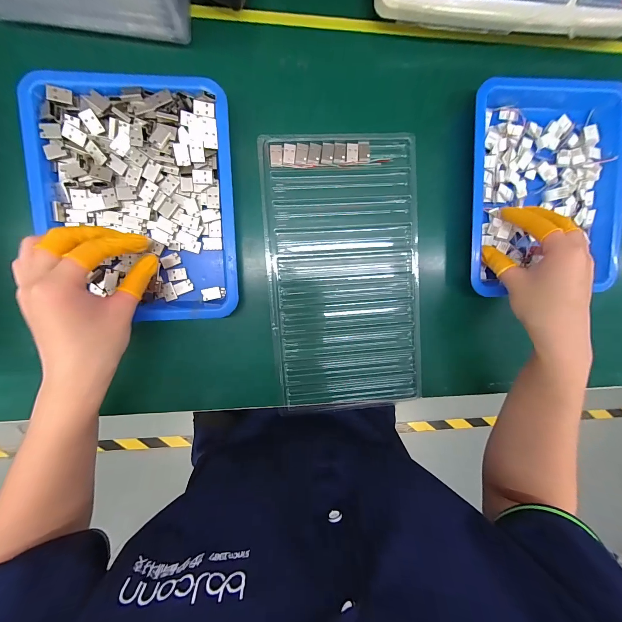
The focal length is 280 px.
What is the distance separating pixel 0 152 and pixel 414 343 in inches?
18.88

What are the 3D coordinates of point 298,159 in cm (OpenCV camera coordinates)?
(-1.3, -15.4, 28.2)

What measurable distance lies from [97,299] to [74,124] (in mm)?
167

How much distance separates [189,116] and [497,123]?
31.6 centimetres

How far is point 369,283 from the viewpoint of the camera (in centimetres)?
31.2

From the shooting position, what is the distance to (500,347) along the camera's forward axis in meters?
0.333

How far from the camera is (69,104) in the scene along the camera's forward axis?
24.4 cm

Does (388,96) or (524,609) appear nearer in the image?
(524,609)

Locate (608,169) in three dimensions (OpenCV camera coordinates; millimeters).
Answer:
(325, -155, 303)

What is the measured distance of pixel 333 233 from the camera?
299 millimetres

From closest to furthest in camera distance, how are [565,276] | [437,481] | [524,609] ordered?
[524,609]
[565,276]
[437,481]

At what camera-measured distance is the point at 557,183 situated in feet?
1.022

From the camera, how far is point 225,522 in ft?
0.693

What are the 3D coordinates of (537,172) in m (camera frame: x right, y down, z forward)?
(0.251, -0.153, 0.307)

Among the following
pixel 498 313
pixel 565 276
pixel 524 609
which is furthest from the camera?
pixel 498 313

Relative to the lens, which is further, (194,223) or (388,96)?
(388,96)

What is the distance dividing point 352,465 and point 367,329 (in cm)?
14.0

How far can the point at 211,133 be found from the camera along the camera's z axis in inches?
10.01

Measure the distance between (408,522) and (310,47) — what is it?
0.433 meters

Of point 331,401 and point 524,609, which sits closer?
point 524,609

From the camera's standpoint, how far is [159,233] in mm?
271

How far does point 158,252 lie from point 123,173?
7.6 centimetres

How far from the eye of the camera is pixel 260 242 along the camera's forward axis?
29.5 cm
